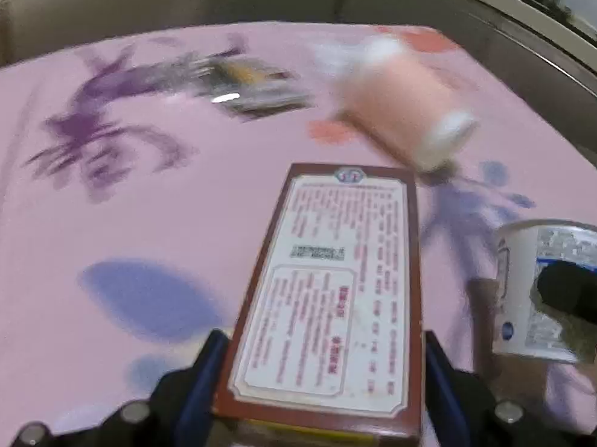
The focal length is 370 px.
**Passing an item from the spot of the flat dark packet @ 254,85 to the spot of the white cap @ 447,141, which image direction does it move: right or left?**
right

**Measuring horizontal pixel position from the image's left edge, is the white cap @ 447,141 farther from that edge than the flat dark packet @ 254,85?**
yes

